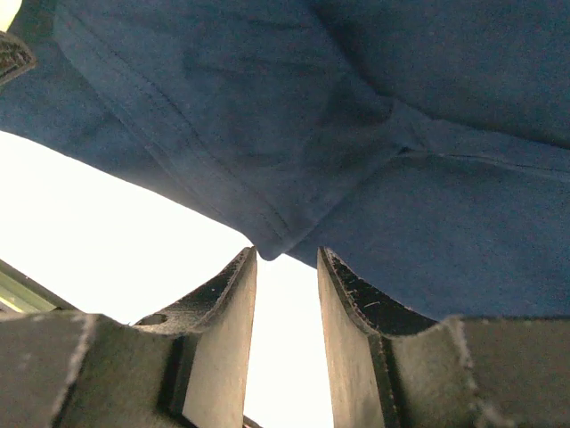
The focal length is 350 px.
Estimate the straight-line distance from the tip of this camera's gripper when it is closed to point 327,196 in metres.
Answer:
0.04

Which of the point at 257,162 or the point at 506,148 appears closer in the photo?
the point at 506,148

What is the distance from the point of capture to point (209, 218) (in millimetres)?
213

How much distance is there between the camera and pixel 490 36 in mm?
147

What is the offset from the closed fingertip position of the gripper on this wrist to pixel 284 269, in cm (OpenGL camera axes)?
(-0.1, -1.7, -5.8)

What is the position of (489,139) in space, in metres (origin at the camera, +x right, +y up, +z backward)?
(0.086, 0.031, -0.148)

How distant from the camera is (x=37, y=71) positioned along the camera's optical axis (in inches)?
8.20

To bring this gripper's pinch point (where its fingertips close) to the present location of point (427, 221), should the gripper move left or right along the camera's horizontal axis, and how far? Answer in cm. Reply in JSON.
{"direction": "right", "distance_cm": 6.9}

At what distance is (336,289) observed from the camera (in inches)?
3.80

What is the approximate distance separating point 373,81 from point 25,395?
0.17 metres

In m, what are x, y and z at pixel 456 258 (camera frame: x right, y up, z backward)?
(0.083, -0.022, -0.170)

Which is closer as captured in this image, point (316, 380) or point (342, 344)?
point (342, 344)

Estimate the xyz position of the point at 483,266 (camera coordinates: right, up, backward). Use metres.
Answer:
(0.094, -0.026, -0.167)

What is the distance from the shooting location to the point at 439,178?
165 millimetres

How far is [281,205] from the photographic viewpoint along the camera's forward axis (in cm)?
19.0

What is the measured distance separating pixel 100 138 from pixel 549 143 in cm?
24.2

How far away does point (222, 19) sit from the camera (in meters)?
0.18

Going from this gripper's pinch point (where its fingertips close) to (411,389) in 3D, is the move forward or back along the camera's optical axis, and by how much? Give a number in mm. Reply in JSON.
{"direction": "back", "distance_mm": 106}

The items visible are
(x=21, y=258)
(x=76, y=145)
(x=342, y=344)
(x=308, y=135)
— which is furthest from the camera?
(x=21, y=258)

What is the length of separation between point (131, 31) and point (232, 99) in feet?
0.22

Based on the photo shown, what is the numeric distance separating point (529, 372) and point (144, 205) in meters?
0.23

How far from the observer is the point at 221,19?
0.596 feet

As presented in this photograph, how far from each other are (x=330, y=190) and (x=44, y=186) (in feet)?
0.69

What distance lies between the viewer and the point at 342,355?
0.260 ft

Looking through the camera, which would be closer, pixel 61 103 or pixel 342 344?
pixel 342 344

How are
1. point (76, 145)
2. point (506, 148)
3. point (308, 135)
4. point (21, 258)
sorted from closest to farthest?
1. point (506, 148)
2. point (308, 135)
3. point (76, 145)
4. point (21, 258)

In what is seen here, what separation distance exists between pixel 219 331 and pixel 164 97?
167 mm
